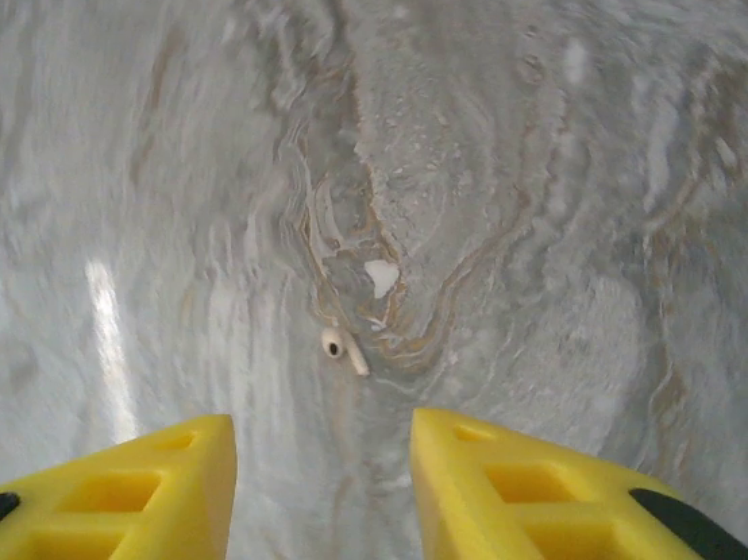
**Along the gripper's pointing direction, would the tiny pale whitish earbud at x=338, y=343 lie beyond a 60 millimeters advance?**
Yes

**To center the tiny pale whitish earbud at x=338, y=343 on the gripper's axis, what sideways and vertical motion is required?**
Right: 10 millimeters and down: 95 millimeters

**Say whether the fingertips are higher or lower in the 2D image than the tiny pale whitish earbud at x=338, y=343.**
Lower

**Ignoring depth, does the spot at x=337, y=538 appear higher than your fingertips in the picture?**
No

